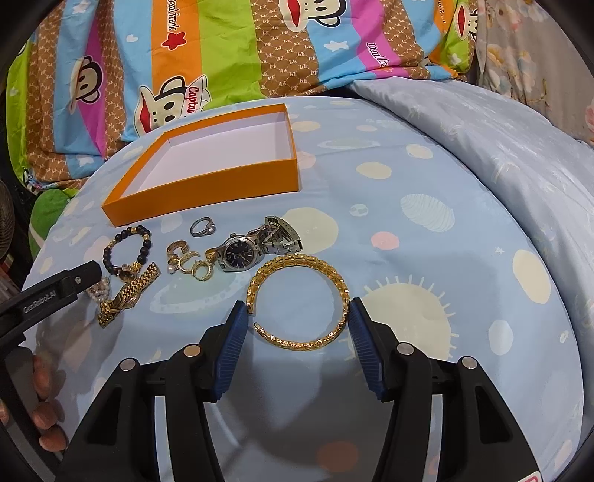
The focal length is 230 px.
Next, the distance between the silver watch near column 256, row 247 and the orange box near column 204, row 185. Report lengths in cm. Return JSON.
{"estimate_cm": 8.1}
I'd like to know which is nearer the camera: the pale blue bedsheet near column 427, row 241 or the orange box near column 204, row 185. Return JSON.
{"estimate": "pale blue bedsheet"}
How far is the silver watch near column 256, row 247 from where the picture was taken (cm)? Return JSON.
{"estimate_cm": 14.6}
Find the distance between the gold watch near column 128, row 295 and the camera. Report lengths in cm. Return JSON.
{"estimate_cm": 13.3}
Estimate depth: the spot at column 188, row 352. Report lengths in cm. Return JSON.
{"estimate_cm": 7.0}
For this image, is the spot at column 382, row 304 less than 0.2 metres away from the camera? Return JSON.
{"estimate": true}
